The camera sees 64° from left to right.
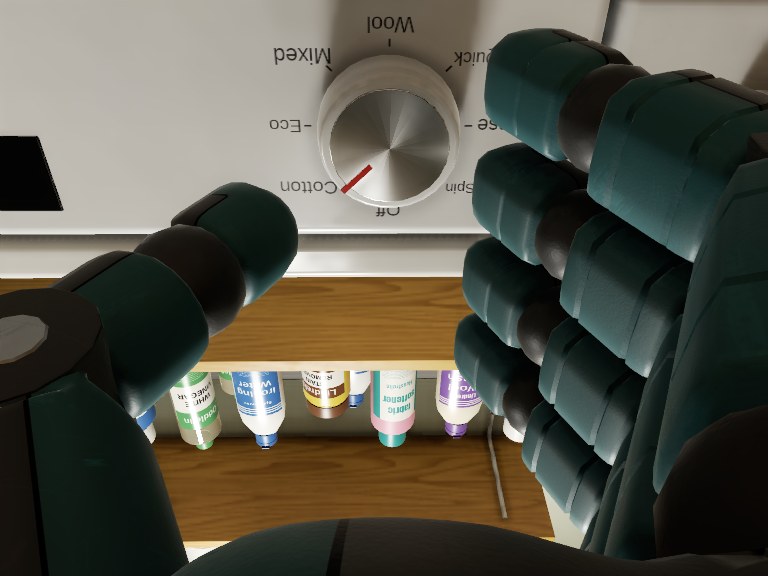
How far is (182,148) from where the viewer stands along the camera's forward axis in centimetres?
23.2

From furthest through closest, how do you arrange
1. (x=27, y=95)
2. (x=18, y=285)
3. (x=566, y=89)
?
(x=18, y=285), (x=27, y=95), (x=566, y=89)

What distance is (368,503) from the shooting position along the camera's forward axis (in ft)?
3.552

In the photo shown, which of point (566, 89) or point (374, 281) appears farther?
point (374, 281)

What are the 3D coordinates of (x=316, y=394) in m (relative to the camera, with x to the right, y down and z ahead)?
(-0.096, 0.151, 0.871)

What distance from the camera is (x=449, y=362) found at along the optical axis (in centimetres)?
78.8

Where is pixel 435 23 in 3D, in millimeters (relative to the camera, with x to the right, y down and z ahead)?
(17, -89, 207)

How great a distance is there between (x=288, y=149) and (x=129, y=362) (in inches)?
5.19

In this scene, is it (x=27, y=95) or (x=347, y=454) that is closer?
(x=27, y=95)

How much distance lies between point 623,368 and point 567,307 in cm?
1.8

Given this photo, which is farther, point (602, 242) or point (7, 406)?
point (602, 242)

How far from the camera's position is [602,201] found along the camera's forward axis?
11.9cm

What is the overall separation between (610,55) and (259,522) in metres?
1.060

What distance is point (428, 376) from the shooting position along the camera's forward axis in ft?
3.643

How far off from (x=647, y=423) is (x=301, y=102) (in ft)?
0.565

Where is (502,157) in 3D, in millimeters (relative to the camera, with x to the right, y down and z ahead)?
(30, -33, 153)

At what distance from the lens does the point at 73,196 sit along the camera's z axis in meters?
0.244

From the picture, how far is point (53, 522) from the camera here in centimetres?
8.2

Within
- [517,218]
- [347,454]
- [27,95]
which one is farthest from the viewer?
[347,454]

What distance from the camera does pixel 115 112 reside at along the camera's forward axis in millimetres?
224

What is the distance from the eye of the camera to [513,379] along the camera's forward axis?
0.176 meters

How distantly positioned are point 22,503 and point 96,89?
17.6 cm

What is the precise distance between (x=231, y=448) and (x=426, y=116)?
108.2 cm
